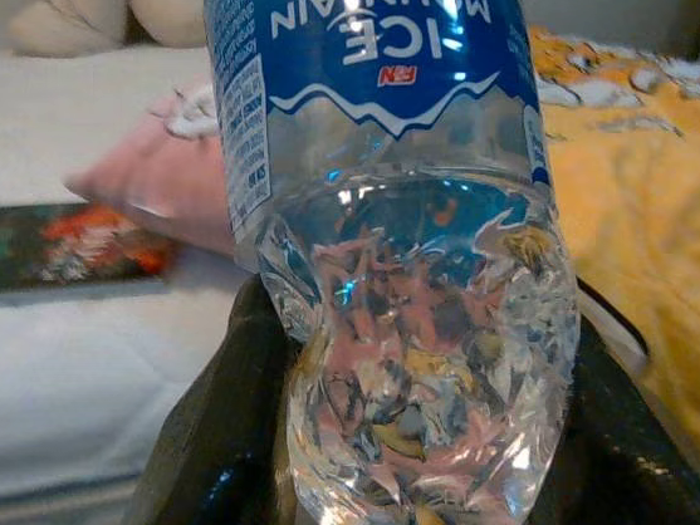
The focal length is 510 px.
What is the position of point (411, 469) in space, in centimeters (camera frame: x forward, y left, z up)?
(6.9, -0.8, -2.8)

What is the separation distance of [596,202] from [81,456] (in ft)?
1.397

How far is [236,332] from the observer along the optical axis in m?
0.072

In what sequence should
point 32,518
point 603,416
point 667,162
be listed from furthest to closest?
point 667,162 → point 32,518 → point 603,416

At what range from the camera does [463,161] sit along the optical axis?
68 millimetres

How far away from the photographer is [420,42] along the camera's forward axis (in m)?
0.069

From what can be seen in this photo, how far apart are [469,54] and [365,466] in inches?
2.31

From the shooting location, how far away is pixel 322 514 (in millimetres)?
74

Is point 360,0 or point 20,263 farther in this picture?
point 20,263

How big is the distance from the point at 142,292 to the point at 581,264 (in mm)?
335

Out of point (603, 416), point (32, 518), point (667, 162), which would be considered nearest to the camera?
point (603, 416)

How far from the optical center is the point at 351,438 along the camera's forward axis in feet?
0.232

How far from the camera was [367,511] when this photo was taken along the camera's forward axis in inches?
2.85

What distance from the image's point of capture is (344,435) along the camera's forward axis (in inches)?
2.79

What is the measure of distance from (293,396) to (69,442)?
0.353m

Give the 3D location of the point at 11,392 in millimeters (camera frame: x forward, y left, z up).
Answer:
(356, 232, -89)

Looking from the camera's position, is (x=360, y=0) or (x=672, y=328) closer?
(x=360, y=0)

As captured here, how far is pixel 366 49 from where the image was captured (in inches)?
2.71

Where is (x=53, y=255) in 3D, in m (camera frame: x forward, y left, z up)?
(0.432, 0.250, 0.006)

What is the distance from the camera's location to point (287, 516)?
0.069 metres

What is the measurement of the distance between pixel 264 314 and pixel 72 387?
0.348m

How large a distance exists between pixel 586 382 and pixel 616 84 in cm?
89.8

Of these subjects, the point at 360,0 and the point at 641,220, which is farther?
the point at 641,220
